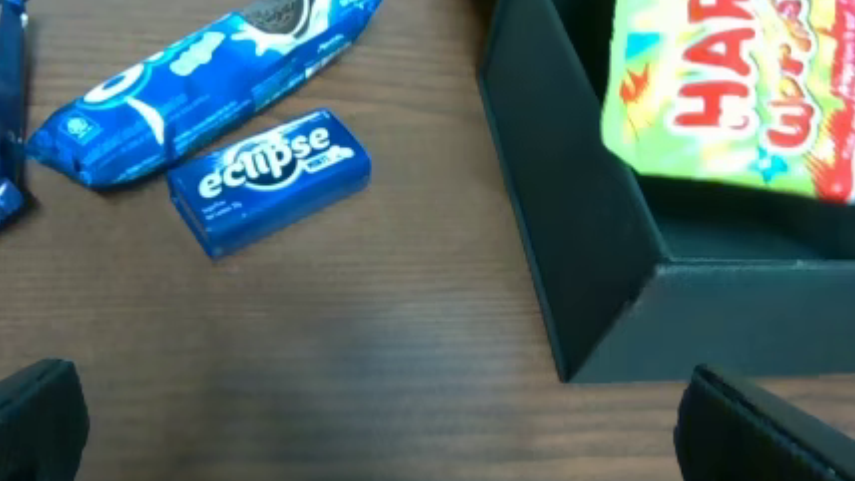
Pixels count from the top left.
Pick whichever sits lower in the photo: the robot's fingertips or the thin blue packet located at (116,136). the robot's fingertips
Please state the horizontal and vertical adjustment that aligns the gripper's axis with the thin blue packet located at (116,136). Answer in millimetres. 100 millimetres left, 26 millimetres down
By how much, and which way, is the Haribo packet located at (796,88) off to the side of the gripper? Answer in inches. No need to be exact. 6 inches right
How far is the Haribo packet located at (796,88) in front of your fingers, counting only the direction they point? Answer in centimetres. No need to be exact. 14 centimetres
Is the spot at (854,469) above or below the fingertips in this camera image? below
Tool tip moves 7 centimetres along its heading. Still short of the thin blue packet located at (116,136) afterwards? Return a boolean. true
